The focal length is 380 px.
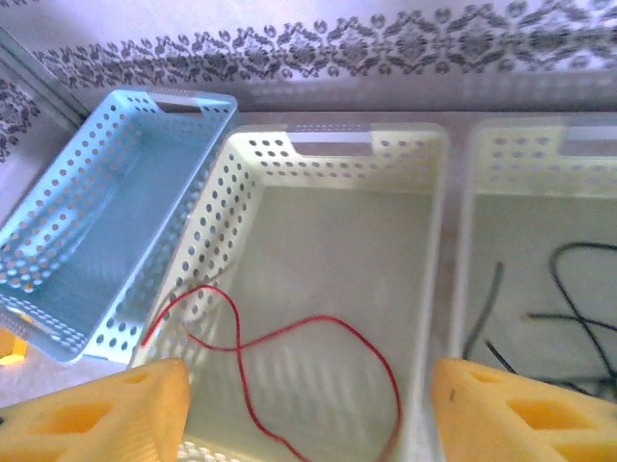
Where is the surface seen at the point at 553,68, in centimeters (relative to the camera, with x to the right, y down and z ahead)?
(23.1, -15.7, 35.4)

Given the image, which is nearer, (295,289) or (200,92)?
(295,289)

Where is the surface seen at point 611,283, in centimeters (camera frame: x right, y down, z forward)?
(23.1, 3.7, 28.6)

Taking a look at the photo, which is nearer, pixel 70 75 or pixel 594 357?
pixel 594 357

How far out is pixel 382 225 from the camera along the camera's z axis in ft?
1.205

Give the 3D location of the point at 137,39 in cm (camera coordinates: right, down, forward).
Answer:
(-21.7, -24.8, 47.5)

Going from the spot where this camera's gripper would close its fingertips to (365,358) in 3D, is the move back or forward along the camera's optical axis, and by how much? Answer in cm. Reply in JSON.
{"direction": "forward", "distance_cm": 22.1}

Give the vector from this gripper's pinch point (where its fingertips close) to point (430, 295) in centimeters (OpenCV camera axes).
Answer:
(7.8, 0.4, 15.0)

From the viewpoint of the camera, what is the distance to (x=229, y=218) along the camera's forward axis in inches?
15.06

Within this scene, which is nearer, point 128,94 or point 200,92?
point 200,92

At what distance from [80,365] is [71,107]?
17.78 inches

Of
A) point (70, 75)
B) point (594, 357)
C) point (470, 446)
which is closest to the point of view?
point (470, 446)

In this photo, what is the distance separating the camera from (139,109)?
49.0 cm

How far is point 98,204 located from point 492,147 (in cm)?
46.7

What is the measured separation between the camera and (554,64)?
1.149 ft

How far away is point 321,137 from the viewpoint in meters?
0.343

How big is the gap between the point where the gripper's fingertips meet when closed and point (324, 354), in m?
0.243

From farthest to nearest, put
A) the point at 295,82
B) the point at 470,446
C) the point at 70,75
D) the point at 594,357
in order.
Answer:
1. the point at 70,75
2. the point at 295,82
3. the point at 594,357
4. the point at 470,446

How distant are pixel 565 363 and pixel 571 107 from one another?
26.3cm

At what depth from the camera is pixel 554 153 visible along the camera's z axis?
0.291 m

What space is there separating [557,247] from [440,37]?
22.2 centimetres

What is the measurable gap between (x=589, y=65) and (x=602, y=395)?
28.4 cm

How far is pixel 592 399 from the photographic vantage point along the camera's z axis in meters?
0.070

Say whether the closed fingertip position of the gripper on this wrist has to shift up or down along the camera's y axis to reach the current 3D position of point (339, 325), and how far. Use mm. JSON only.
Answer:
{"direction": "down", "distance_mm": 45}

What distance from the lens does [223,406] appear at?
0.331m

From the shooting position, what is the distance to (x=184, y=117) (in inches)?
18.31

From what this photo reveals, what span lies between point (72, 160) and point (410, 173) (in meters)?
0.396
